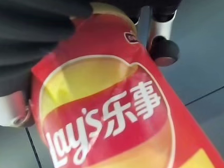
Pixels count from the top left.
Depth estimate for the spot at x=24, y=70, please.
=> 2.7 inches.
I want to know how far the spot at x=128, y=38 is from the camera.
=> 3.2 inches.
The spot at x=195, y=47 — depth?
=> 11.4 inches.
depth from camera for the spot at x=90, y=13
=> 2.5 inches.
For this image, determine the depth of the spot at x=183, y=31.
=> 11.8 inches.
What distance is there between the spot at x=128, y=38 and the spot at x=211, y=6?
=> 11.0 inches.
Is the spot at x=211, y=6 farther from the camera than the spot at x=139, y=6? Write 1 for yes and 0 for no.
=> 1
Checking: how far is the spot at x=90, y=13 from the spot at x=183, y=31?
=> 11.2 inches.
